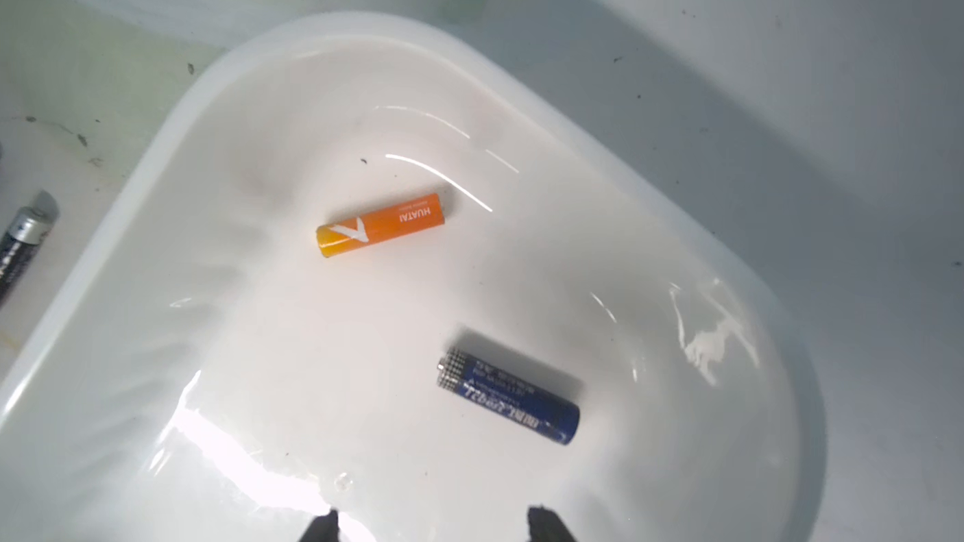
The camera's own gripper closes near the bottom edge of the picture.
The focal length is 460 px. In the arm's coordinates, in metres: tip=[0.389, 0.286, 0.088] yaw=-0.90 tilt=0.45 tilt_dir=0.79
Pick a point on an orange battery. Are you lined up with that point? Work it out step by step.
Orange battery: at (380, 226)
Going straight down, the gripper lands at: (431, 412)
Gap right in the picture ~ -0.018 m
Gap up in the picture ~ 0.061 m
Picture right, in the arm's axes = (cos(yaw), sin(yaw)) = (cos(-0.90), sin(-0.90)) = (0.622, -0.783)
Picture up, in the arm's axes = (-sin(yaw), cos(yaw)) = (0.783, 0.622)
Move = gap right * picture right + gap up * picture up = -0.018 * (0.622, -0.783) + 0.061 * (0.783, 0.622) = (0.037, 0.052) m
Target = tip + move = (0.389, 0.286) + (0.037, 0.052) = (0.426, 0.338) m
Length of the move = sqrt(0.037**2 + 0.052**2) = 0.064 m
Lined up (within 0.02 m)? 0.064 >= 0.02, so no
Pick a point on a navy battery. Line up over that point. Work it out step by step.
Navy battery: at (509, 397)
Going straight down, the gripper lands at: (431, 412)
Gap right in the picture ~ 0.026 m
Gap up in the picture ~ 0.007 m
Picture right, in the arm's axes = (cos(yaw), sin(yaw)) = (cos(-0.90), sin(-0.90)) = (0.622, -0.783)
Picture up, in the arm's axes = (-sin(yaw), cos(yaw)) = (0.783, 0.622)
Move = gap right * picture right + gap up * picture up = 0.026 * (0.622, -0.783) + 0.007 * (0.783, 0.622) = (0.022, -0.016) m
Target = tip + move = (0.389, 0.286) + (0.022, -0.016) = (0.411, 0.270) m
Length of the move = sqrt(0.022**2 + (-0.016)**2) = 0.027 m
Lined up to begin with (within 0.02 m)? 0.027 >= 0.02, so no
